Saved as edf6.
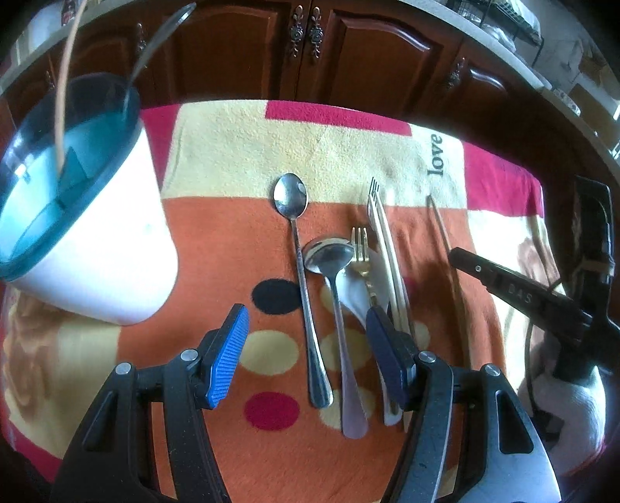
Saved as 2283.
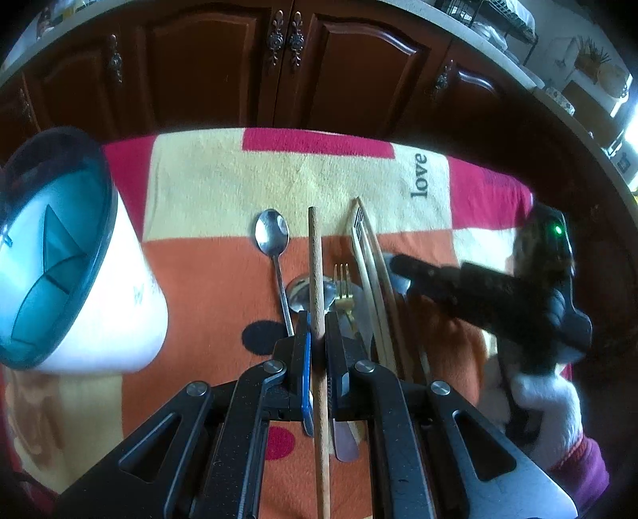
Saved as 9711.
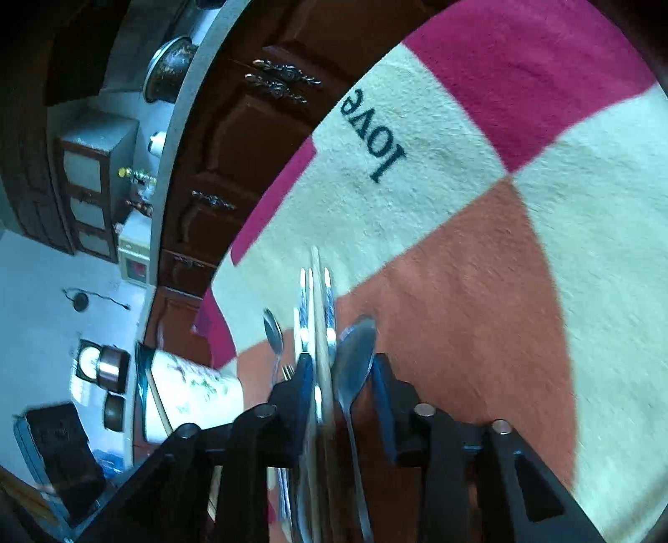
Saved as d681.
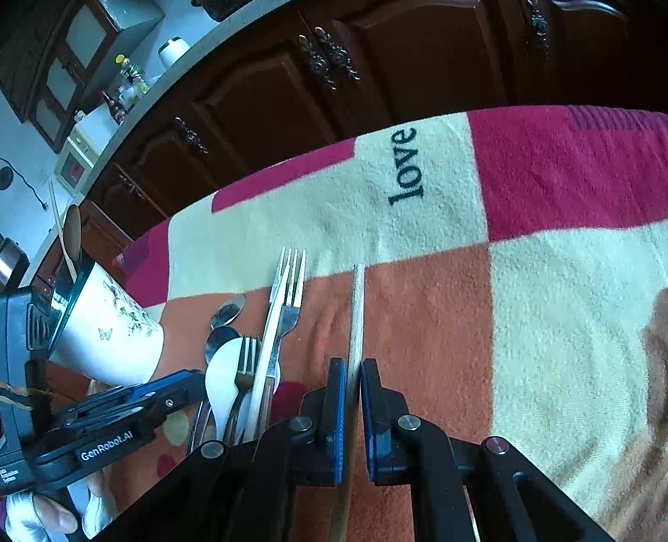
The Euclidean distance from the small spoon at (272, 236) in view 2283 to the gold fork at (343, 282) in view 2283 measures 74 millimetres.
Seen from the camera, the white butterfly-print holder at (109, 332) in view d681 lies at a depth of 198 millimetres.
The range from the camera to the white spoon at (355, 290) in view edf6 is 174 millimetres.
